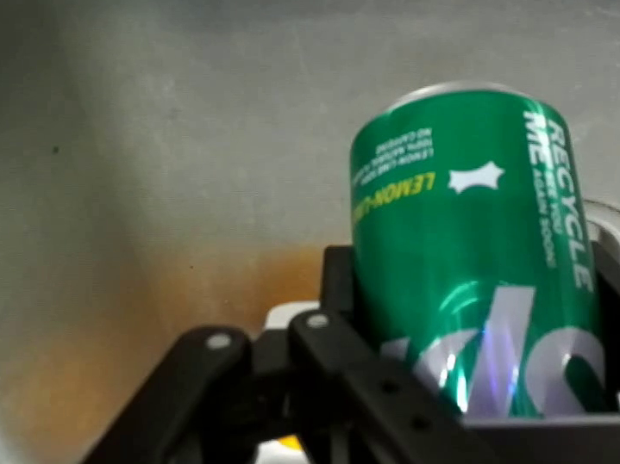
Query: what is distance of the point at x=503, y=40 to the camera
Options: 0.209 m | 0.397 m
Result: 0.209 m
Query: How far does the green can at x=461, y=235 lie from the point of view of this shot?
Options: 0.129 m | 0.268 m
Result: 0.129 m
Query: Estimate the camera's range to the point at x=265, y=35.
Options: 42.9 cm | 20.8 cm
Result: 20.8 cm
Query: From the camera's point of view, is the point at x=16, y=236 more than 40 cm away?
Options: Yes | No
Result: No
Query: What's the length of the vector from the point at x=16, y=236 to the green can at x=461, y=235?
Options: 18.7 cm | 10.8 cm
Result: 10.8 cm
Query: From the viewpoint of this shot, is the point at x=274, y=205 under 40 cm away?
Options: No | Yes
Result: Yes
